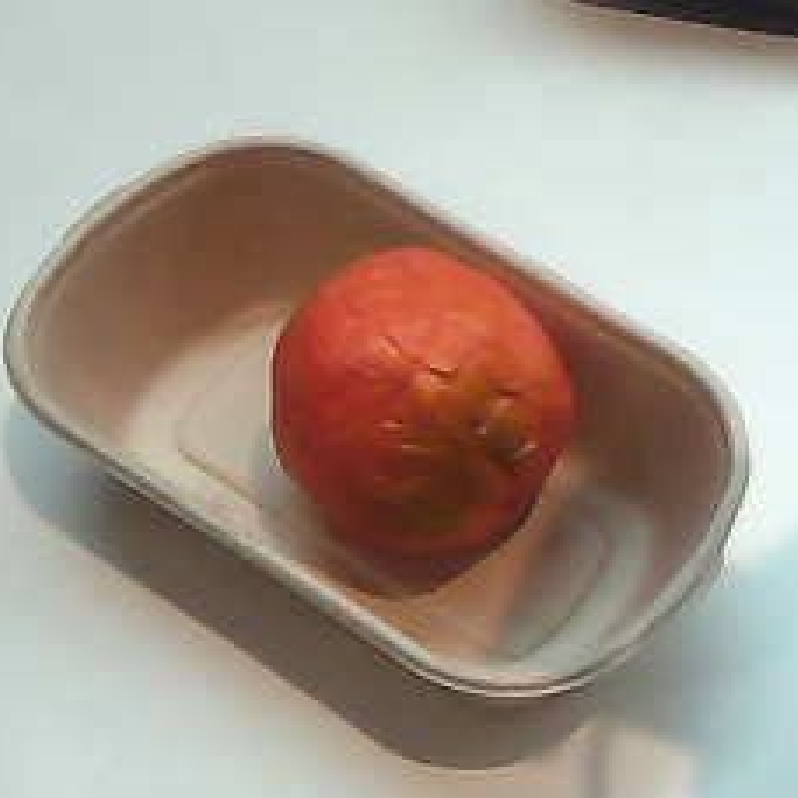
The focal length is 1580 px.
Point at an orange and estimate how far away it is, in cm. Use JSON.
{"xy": [425, 386], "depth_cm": 37.4}
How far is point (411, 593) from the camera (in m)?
0.421
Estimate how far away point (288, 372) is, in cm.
38.4
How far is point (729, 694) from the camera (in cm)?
41.6
